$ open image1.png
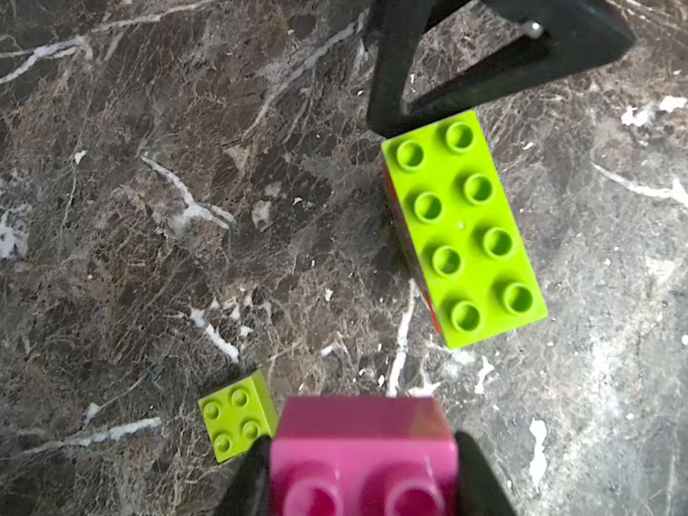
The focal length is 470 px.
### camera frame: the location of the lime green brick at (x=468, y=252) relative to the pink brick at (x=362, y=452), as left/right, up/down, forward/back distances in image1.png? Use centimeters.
3.4cm to the right, 2.3cm up, 6.6cm forward.

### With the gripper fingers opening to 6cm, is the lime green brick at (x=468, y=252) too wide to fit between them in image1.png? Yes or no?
No.

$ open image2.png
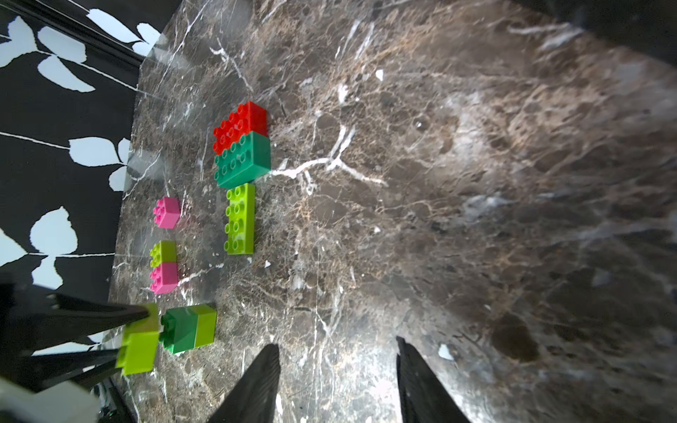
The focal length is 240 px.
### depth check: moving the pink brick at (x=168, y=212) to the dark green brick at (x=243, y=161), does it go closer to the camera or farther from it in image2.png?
Closer.

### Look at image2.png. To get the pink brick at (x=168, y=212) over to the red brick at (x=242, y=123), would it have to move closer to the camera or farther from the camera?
Closer.

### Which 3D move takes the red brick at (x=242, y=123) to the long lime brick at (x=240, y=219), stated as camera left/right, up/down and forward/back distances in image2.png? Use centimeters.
0.5cm to the left, 8.3cm down, 1.0cm forward.

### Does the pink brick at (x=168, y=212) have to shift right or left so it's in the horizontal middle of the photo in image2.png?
Right.

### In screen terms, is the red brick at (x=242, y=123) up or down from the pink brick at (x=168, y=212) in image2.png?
Up.

